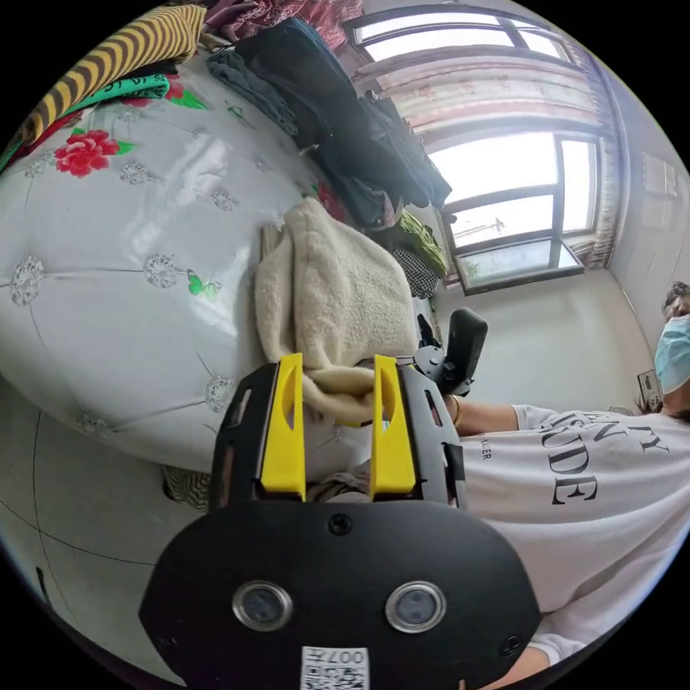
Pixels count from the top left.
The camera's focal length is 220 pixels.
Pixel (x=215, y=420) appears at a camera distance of 17.0 centimetres.
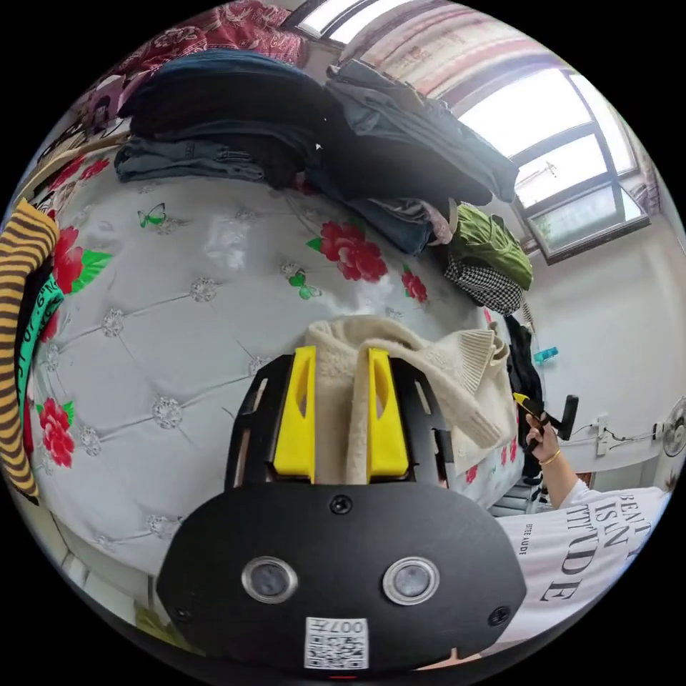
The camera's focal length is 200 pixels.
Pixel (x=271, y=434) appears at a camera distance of 7.0 centimetres.
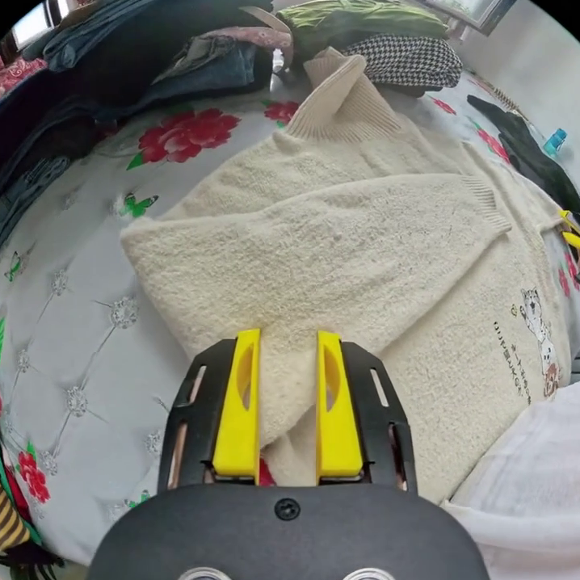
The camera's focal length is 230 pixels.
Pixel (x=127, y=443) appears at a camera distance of 16.2 centimetres.
